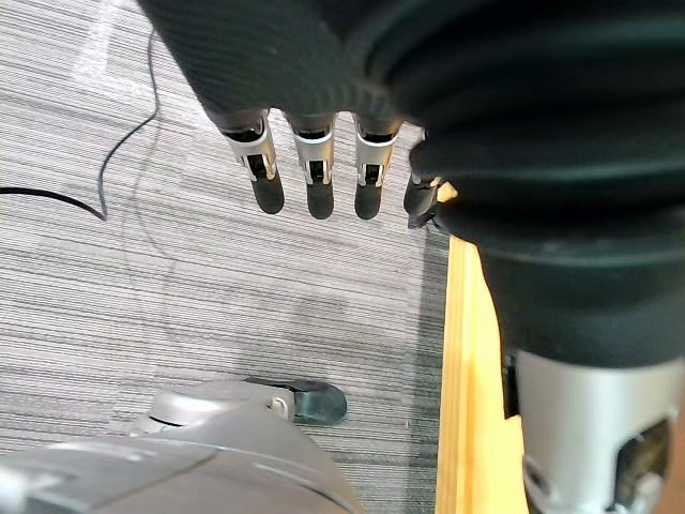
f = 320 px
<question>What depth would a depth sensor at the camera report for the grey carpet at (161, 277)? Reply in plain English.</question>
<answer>Relative to the camera, the grey carpet at (161, 277) sits at a depth of 55.3 centimeters.</answer>
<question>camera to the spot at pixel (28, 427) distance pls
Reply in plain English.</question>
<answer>The spot at pixel (28, 427) appears at a camera distance of 44.8 centimeters.</answer>
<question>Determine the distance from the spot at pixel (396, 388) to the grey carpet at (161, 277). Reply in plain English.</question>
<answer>From the spot at pixel (396, 388) to the grey carpet at (161, 277) it is 45.6 centimeters.</answer>
